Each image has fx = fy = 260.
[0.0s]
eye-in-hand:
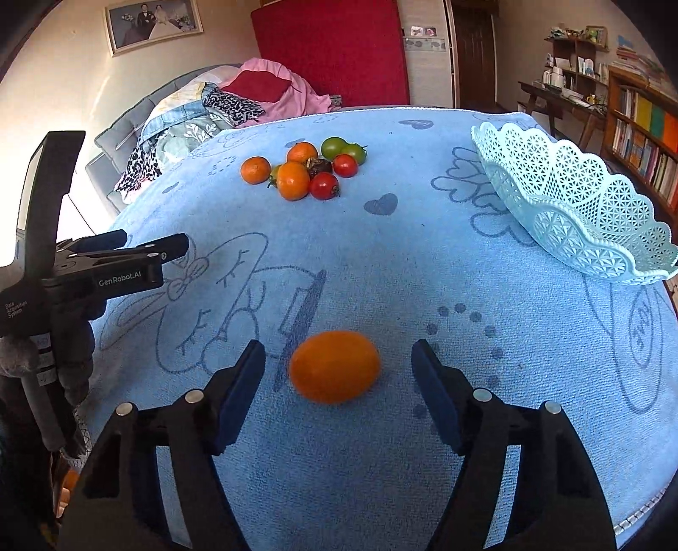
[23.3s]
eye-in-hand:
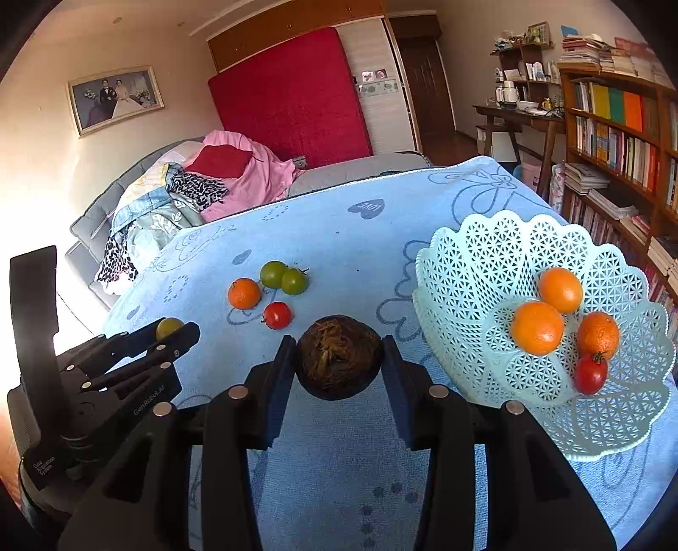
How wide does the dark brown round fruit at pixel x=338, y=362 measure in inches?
Around 1.5 in
